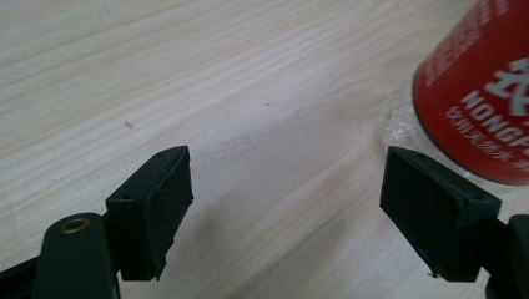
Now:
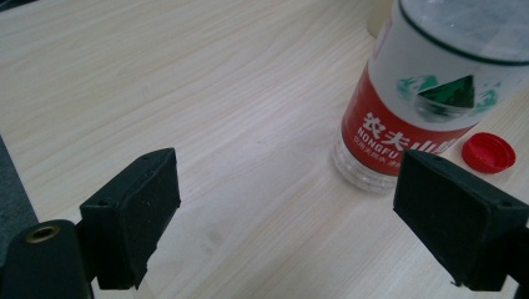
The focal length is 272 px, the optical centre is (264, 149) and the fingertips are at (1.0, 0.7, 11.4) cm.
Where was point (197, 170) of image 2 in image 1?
[170, 138]
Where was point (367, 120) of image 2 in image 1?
[505, 75]
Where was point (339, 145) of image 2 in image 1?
[391, 120]
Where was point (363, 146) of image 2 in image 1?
[468, 127]
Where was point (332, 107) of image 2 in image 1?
[380, 64]
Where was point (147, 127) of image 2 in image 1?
[101, 66]
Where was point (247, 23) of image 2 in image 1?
out of view
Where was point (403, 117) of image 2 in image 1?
out of view
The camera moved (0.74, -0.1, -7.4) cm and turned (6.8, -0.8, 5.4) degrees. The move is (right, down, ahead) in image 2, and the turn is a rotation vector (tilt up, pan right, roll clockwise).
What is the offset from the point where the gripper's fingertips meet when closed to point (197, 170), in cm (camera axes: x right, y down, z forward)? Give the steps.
Match in image 1: (170, 138)
Lens distortion: small
Without the rotation = (170, 138) rotated by (-6.8, 0.8, -5.4) degrees = (175, 179)
Disparity in x = 175 − 197 = -22 px
Pixels from centre = 175 − 264 = -89 px
Depth = (focal length × move right − pixels from centre × move ahead) / disparity = (272 × 0.74 − (-89) × (-7.4)) / (-22) = (201.28 − 658.6) / (-22) = -457.32 / (-22) = 20.8 cm
Right of the camera = (x − centre x) × depth / focal length = (197 − 264) × 20.8 / 272 = -5.1 cm
Down from the camera = (y − centre y) × depth / focal length = (170 − 149) × 20.8 / 272 = 1.6 cm
Offset = (right, down, depth) − fingertips = (-5.1, 1.6, 20.8) − (1.0, 0.7, 11.4) = (-6.1, 0.9, 9.4) cm
Is that point where the fingertips would close? no
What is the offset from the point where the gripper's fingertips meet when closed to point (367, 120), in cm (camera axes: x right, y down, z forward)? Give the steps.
Match in image 1: (505, 75)
Lens distortion: small
Without the rotation = (505, 75) rotated by (-6.8, 0.8, -5.4) degrees = (498, 86)
Disparity in x = 498 − 367 = 131 px
Pixels from centre = 498 − 264 = 234 px
Depth = (focal length × move right − pixels from centre × move ahead) / disparity = (272 × 0.74 − 234 × (-7.4)) / 131 = (201.28 − (-1731.6)) / 131 = 1932.88 / 131 = 14.8 cm
Right of the camera = (x − centre x) × depth / focal length = (367 − 264) × 14.8 / 272 = 5.6 cm
Down from the camera = (y − centre y) × depth / focal length = (120 − 149) × 14.8 / 272 = -1.6 cm
Offset = (right, down, depth) − fingertips = (5.6, -1.6, 14.8) − (1.0, 0.7, 11.4) = (4.6, -2.3, 3.4) cm
Is that point where the fingertips would close? no
